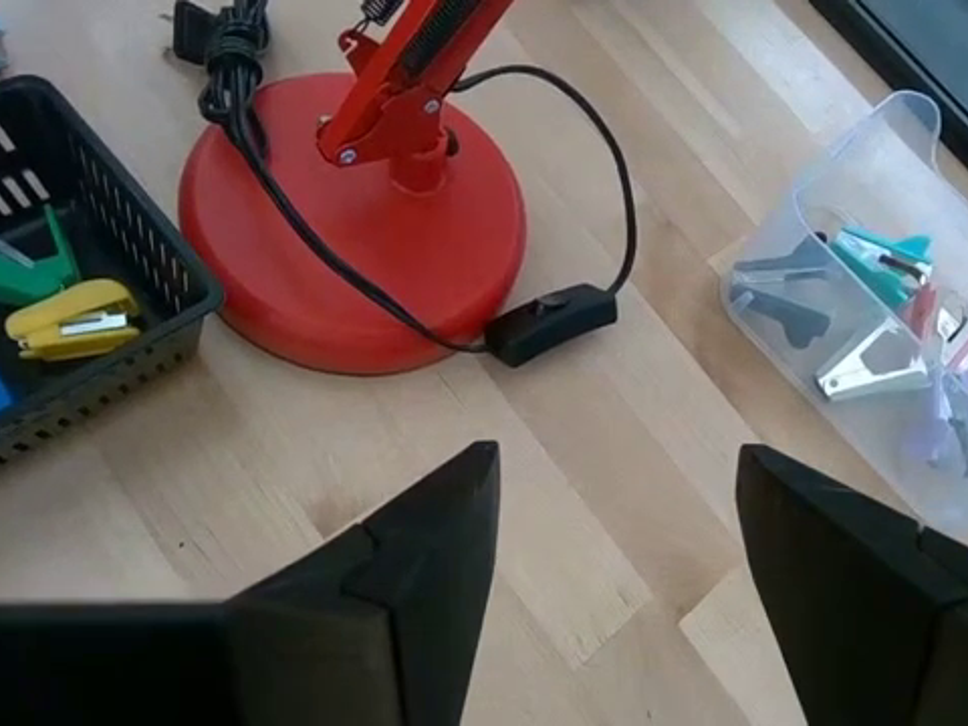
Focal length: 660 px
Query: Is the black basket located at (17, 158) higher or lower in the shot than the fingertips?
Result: higher
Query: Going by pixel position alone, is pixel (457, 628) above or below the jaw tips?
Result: below
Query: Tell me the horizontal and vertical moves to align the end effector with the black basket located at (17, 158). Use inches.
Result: left: 8.5, then up: 1.6
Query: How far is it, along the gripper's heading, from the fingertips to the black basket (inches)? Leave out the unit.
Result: 6.2
